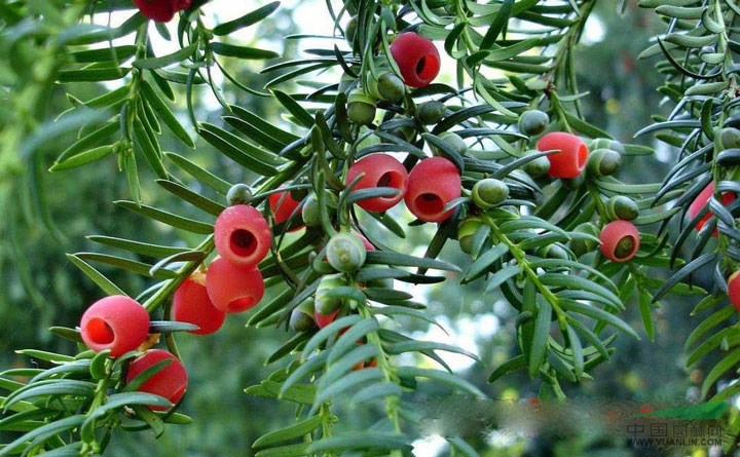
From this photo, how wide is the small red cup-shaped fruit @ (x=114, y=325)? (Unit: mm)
11 millimeters
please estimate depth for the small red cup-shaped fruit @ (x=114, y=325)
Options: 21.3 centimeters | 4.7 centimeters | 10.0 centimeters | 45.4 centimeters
21.3 centimeters
